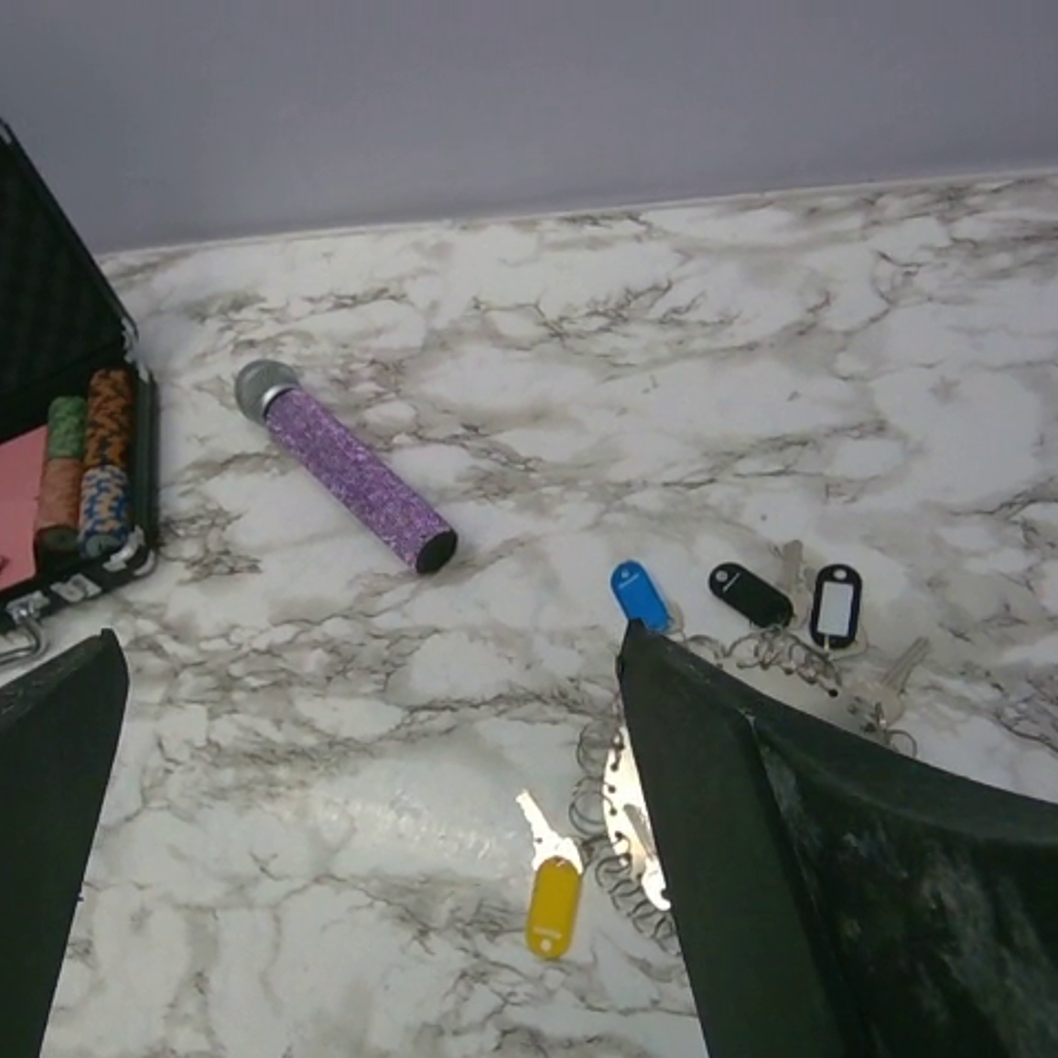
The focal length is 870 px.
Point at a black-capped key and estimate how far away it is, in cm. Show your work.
Location: (737, 585)
Endpoints: (716, 569), (787, 622)
Size in the image = sqrt((787 - 716)^2 + (622 - 569)^2) = 89 px
Physical size ≈ 4.6 cm
Distance from the camera = focal length * physical size / size in the image = 870 * 4.6 / 89 = 45.0 cm
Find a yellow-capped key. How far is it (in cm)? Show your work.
Location: (556, 898)
Endpoints: (544, 955), (563, 857)
Size in the image = sqrt((563 - 544)^2 + (955 - 857)^2) = 100 px
Physical size ≈ 4.7 cm
Distance from the camera = focal length * physical size / size in the image = 870 * 4.7 / 100 = 40.9 cm
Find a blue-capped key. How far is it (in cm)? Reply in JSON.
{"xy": [633, 585], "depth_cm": 49.5}
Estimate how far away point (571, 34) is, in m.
0.55
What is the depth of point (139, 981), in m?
0.50
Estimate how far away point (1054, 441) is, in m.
0.45
